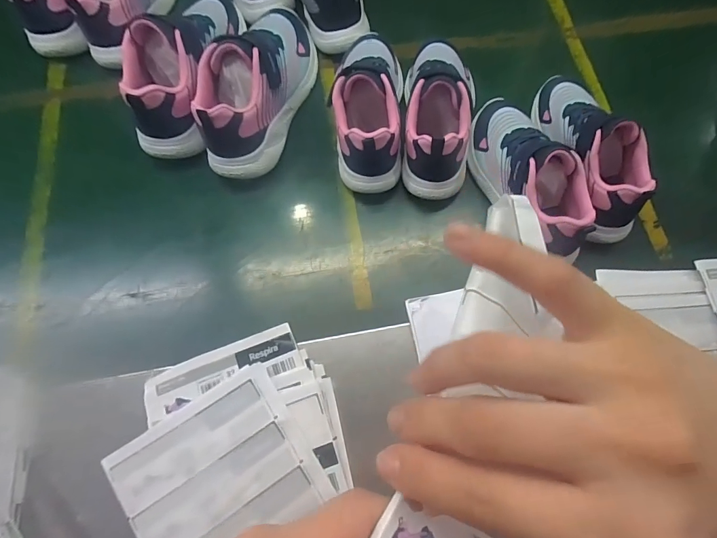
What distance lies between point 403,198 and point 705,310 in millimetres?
334

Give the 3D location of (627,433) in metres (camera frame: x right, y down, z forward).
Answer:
(0.070, 0.043, 0.098)

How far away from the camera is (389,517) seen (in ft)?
0.46

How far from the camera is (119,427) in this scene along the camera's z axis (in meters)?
0.39

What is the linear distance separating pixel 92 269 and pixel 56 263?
3.9cm

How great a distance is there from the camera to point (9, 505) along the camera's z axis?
0.37 meters

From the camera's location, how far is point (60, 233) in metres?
0.49

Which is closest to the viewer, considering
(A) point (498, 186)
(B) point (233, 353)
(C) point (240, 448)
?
(C) point (240, 448)

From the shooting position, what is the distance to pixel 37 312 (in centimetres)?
45.6

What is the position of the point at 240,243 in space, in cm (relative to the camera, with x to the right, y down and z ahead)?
(-13.2, -2.9, 48.1)

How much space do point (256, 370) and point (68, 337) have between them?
0.20m

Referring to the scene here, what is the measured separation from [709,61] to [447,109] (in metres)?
0.40

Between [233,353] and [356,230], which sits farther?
[356,230]

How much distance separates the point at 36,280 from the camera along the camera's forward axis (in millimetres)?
478

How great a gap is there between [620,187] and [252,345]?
0.39 meters

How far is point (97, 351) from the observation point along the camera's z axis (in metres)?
0.42

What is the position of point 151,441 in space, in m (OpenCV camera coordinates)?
(-0.173, 0.147, 0.369)

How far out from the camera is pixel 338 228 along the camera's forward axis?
0.48 metres

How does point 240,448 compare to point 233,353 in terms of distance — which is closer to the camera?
point 240,448

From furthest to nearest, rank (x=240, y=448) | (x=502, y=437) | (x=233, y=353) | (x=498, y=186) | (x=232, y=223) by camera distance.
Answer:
(x=232, y=223)
(x=498, y=186)
(x=233, y=353)
(x=240, y=448)
(x=502, y=437)

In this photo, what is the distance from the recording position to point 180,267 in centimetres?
47.6

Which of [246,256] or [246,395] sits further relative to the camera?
[246,256]

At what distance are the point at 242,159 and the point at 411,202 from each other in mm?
198
